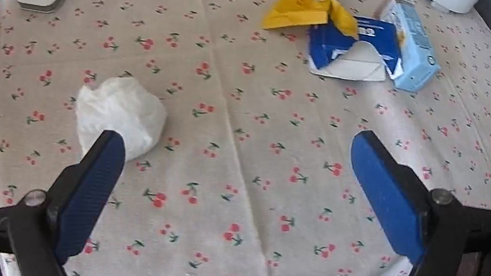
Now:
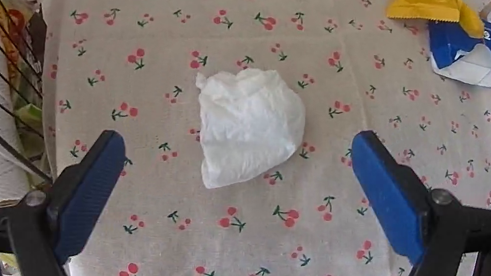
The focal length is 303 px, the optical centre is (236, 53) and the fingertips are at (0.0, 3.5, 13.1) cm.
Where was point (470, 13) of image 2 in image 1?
[341, 13]
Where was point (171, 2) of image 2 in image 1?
[73, 34]
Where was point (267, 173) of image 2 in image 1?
[137, 161]
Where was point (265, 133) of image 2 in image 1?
[123, 126]
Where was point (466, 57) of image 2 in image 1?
[345, 56]
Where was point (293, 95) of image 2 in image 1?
[152, 97]
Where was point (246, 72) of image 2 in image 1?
[110, 80]
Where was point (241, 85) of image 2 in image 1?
[103, 89]
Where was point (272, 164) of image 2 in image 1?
[135, 152]
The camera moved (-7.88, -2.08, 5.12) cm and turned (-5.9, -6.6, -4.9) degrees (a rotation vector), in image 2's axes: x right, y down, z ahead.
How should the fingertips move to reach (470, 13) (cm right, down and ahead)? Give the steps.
Match in image 1: (341, 13)
Lens distortion: too large to triangulate
Depth by eye ~ 22.2 cm
Right of the camera ~ 22.0 cm
Down from the camera ~ -3.8 cm
From the fingertips = (right, down, depth) - fingertips = (22.0, -3.8, 22.2) - (0.0, 3.5, 13.1) = (22.0, -7.3, 9.1) cm
Would closing now pinch that exact spot? no
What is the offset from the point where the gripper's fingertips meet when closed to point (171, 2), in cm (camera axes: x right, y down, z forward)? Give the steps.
Match in image 1: (73, 34)
Lens distortion: too large to triangulate
Depth by eye ~ 24.3 cm
Right of the camera = (x - centre x) * depth / focal length = (171 - 236) * 24.3 / 303 = -5.2 cm
Down from the camera = (y - centre y) * depth / focal length = (2 - 53) * 24.3 / 303 = -4.1 cm
From the fingertips = (right, down, depth) - fingertips = (-5.2, -4.1, 24.3) - (0.0, 3.5, 13.1) = (-5.2, -7.6, 11.2) cm
Would closing now pinch that exact spot? no
